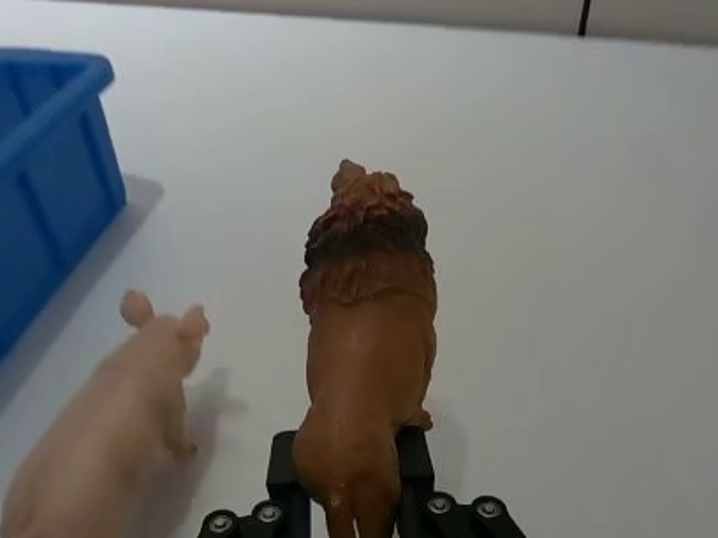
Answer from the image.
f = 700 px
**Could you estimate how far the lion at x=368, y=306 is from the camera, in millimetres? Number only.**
163

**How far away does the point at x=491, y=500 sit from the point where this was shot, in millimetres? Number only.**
148

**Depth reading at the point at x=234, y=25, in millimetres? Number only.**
496

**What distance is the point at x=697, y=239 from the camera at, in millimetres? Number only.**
305

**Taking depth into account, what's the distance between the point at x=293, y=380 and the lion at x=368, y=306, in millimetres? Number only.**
104

